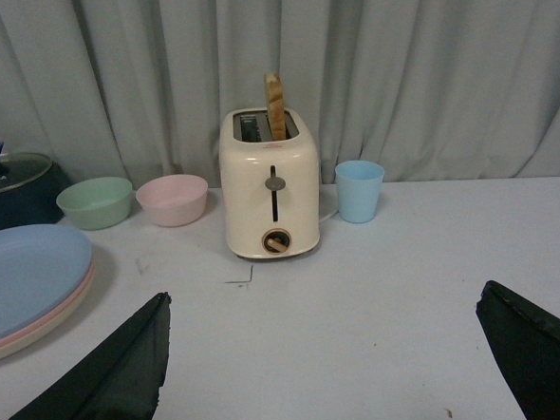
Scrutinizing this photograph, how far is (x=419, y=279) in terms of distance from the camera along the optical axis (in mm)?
499

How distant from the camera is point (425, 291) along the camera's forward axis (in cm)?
48.1

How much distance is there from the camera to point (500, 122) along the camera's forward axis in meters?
0.67

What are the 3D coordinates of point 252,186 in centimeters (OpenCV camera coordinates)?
(-3.4, -2.9, 47.0)

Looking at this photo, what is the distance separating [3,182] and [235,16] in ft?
1.42

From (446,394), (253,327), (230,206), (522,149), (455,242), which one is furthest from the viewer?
(522,149)

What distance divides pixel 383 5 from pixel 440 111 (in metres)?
0.21

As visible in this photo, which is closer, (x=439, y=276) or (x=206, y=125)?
(x=439, y=276)

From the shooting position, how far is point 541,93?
64.1 centimetres

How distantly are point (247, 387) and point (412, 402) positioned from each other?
6.21 inches

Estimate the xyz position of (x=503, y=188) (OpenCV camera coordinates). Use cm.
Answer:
(42.1, -4.0, 70.8)

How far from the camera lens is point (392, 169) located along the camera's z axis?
0.72 meters

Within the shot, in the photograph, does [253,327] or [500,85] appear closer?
[253,327]

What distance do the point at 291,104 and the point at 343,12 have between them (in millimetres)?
154

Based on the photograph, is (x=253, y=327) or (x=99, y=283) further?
(x=99, y=283)

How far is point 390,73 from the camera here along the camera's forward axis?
0.60 metres

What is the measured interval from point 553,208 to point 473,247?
0.693 feet

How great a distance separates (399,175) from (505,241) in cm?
22.6

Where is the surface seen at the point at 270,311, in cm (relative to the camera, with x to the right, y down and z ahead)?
(-1.1, 12.1, 45.3)

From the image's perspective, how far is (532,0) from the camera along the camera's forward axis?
0.55 meters

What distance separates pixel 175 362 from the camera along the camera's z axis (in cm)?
39.3

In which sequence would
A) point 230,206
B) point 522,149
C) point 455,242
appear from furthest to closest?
point 522,149, point 455,242, point 230,206

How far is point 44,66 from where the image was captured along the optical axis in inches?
22.75
